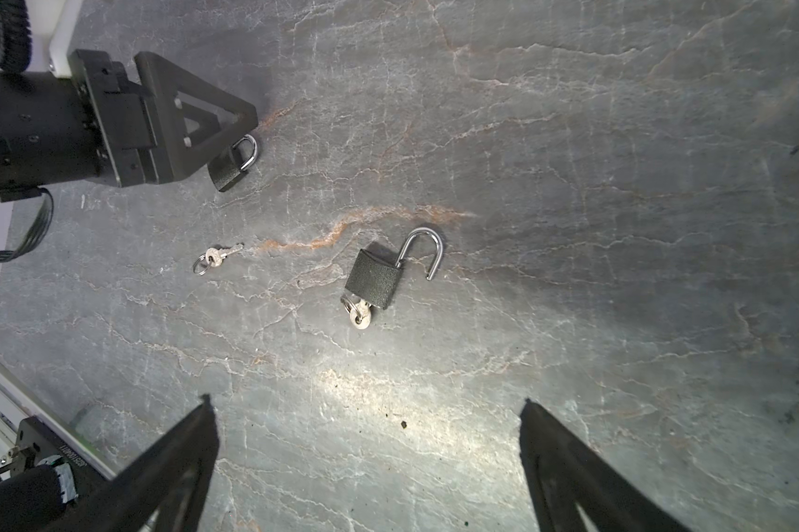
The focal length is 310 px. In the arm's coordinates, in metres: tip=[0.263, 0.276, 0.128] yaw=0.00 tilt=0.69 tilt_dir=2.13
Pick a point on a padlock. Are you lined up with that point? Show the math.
Padlock: at (373, 280)
Where the gripper would land, going straight down: (437, 343)
Error right in the picture ≈ -0.040 m
Error up in the picture ≈ 0.038 m
Picture right, in the arm's axes = (cos(yaw), sin(yaw)) = (cos(0.00), sin(0.00)) = (1.000, 0.000)
Picture up, in the arm's axes = (-sin(yaw), cos(yaw)) = (0.000, 1.000)
Move = error right * picture right + error up * picture up = -0.040 * (1.000, 0.000) + 0.038 * (0.000, 1.000) = (-0.040, 0.038) m
Goal = tip + move = (0.263, 0.276) + (-0.040, 0.038) = (0.223, 0.314) m
Length of the move = sqrt((-0.040)^2 + 0.038^2) = 0.055 m
Lined up (within 0.02 m)? 0.055 >= 0.02, so no
